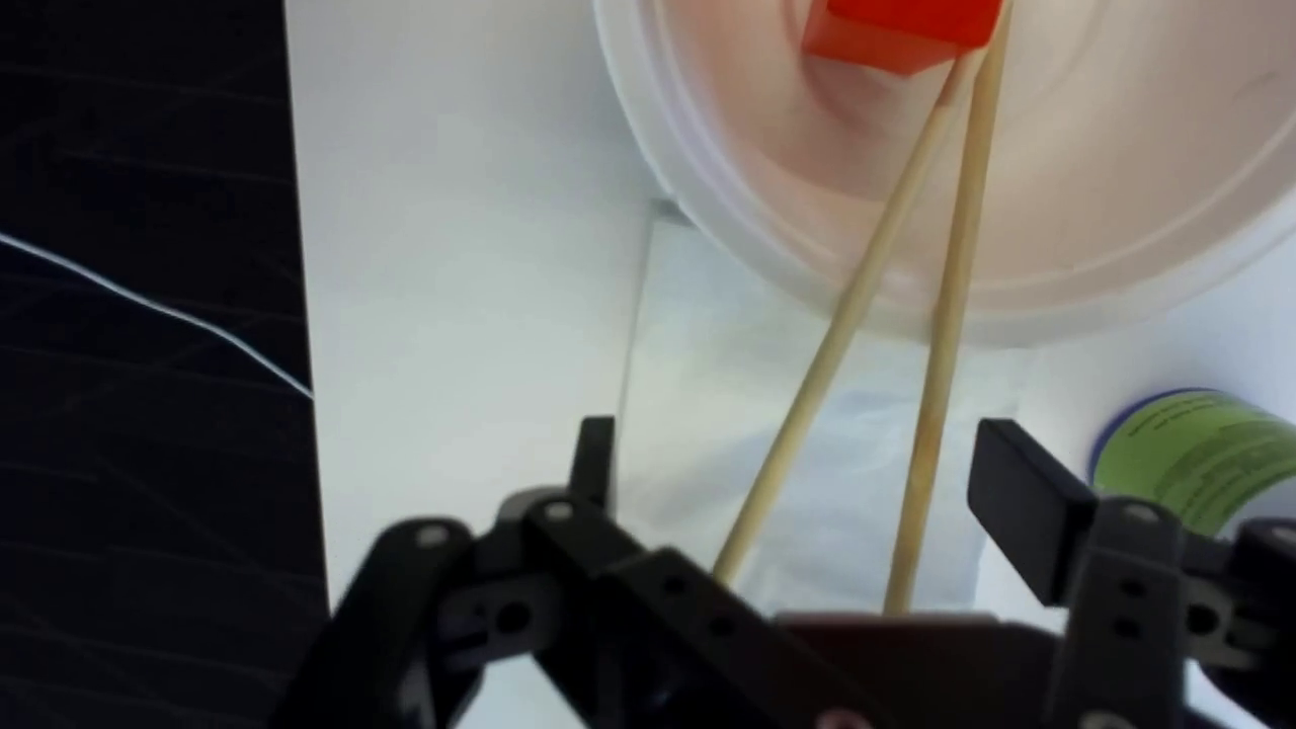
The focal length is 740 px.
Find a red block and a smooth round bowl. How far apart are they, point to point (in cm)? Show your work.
Red block: pixel (897, 36), depth ≈ 15.4 cm
Smooth round bowl: pixel (1140, 200), depth ≈ 16.8 cm
Difference across the image ≈ 6.7 cm
Depth difference = 16.8 - 15.4 = 1.4 cm
Total distance = √(difference across the image² + depth difference²) = √(6.7² + 1.4²) = 6.8 cm
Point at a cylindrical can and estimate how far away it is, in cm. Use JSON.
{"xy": [1195, 452], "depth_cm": 18.7}
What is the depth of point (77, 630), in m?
1.280
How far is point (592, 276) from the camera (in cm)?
21.4
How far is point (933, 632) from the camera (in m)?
0.094
